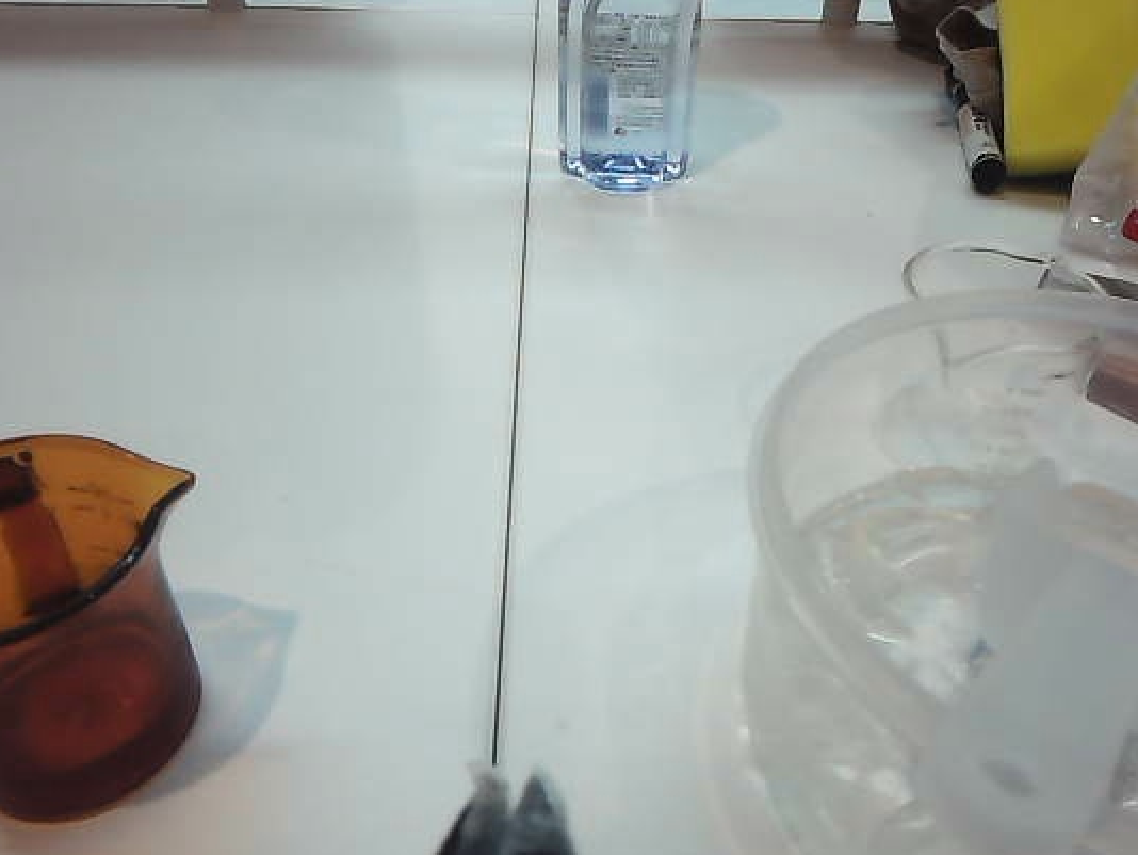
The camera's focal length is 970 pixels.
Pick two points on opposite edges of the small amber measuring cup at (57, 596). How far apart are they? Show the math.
Physical span ~ 8.1 cm
Edge pixels: (57, 436), (57, 821)
Span in pixels = 821 - 436 = 385 px
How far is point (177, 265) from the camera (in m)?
0.382
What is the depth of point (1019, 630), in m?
0.158
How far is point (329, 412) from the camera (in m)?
0.315
